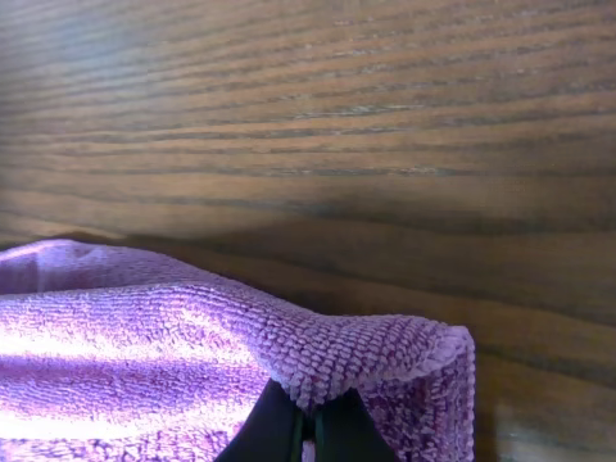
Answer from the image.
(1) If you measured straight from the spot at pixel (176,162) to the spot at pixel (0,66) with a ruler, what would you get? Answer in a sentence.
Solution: Taking depth into account, the spot at pixel (176,162) and the spot at pixel (0,66) are 0.145 m apart.
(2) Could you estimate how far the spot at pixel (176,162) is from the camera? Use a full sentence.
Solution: The camera's distance to the spot at pixel (176,162) comes out to 0.168 m.
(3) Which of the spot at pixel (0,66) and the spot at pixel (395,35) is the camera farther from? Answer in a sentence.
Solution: Seen from the camera, of the spot at pixel (0,66) and the spot at pixel (395,35) the further one is the spot at pixel (0,66).
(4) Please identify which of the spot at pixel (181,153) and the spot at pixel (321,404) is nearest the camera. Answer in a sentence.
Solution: Weighing the spot at pixel (181,153) against the spot at pixel (321,404) for camera distance, the nearer is the spot at pixel (321,404).
